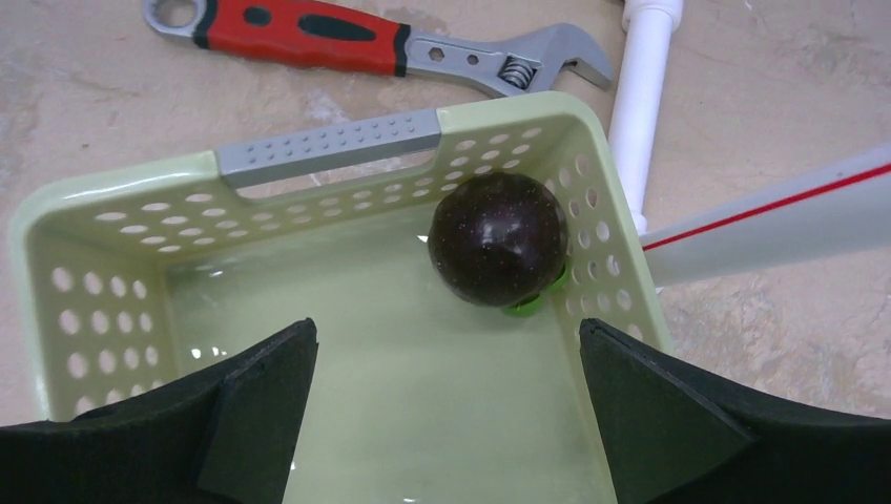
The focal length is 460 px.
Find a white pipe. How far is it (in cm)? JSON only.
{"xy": [814, 217], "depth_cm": 12.2}
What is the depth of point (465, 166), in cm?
20.9
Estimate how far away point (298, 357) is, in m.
0.13
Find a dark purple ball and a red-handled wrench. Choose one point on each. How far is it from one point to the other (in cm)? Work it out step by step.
Dark purple ball: at (499, 233), depth ~ 19.1 cm
Red-handled wrench: at (305, 34), depth ~ 23.7 cm
Offset across the image ~ 14.4 cm
Depth offset = 23.7 - 19.1 = 4.6 cm
Total distance = sqrt(offset across the image**2 + depth offset**2) = sqrt(14.4**2 + 4.6**2) = 15.1 cm
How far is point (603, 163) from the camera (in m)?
0.18
